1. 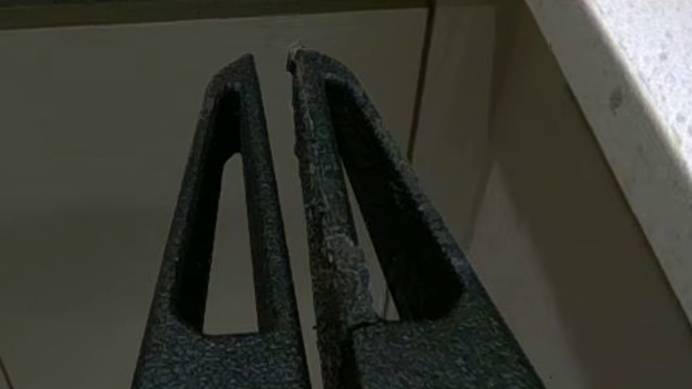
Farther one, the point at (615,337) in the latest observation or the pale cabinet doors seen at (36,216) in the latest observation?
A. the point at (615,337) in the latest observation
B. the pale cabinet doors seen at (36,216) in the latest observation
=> B
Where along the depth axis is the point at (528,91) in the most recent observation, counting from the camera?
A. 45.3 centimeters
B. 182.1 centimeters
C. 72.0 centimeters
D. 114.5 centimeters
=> A
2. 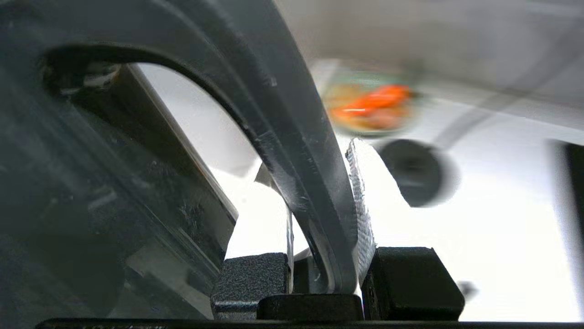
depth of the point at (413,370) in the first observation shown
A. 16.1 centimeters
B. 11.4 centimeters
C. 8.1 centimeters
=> C
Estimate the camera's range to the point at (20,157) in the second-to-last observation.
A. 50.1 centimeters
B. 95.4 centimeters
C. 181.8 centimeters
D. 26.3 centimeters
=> A
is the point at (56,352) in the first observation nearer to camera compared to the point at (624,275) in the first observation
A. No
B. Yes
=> A
